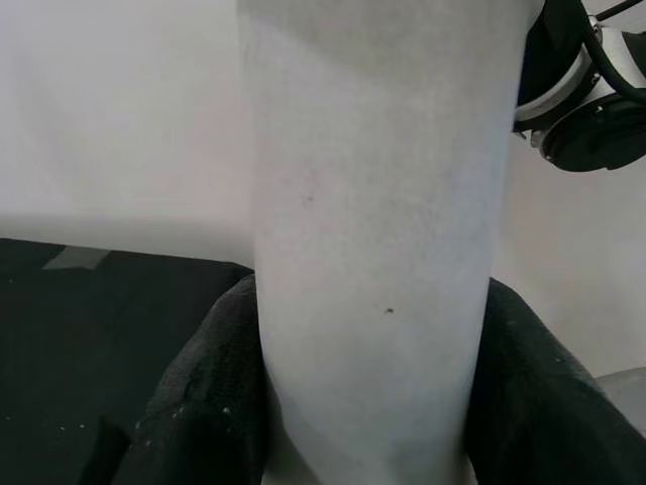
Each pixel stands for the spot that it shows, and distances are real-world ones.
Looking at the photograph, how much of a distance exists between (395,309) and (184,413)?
0.033 m

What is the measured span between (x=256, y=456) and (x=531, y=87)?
0.233 metres

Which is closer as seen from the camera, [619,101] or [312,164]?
[312,164]

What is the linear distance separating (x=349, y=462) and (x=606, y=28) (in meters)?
0.283

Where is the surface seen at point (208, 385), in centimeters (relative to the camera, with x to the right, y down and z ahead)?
(-1.7, 2.1, 6.0)

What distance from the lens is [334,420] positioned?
0.202ft

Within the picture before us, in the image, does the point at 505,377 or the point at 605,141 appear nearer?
the point at 505,377

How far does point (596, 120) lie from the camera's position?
231 millimetres

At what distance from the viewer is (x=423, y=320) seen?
57mm

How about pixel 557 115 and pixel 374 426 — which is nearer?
pixel 374 426

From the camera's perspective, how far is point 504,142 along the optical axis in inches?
2.23

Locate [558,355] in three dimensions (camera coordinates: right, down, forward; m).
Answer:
(0.035, 0.017, 0.061)

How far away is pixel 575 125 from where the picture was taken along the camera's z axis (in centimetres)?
23.8

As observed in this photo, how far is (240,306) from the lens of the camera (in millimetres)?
74

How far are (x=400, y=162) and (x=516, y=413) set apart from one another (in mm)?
41

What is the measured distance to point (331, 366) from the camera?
0.060 meters

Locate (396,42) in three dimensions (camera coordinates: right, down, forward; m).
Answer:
(0.009, -0.025, 0.052)

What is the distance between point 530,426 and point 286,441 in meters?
0.037

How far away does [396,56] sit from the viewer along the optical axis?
0.052 metres

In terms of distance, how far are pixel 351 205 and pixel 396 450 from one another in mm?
38

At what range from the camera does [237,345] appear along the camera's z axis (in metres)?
0.067
